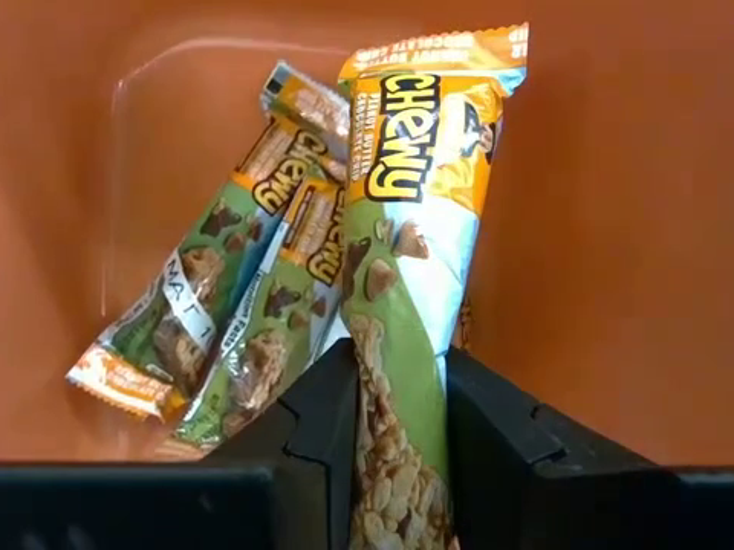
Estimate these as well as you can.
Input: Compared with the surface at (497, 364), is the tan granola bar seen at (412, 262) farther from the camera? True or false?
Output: False
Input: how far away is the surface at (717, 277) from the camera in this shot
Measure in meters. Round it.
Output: About 0.10m
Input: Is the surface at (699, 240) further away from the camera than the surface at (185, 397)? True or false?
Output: False
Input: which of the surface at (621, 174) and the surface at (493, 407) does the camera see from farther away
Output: The surface at (621, 174)
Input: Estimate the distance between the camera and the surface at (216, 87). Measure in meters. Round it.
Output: About 0.20m
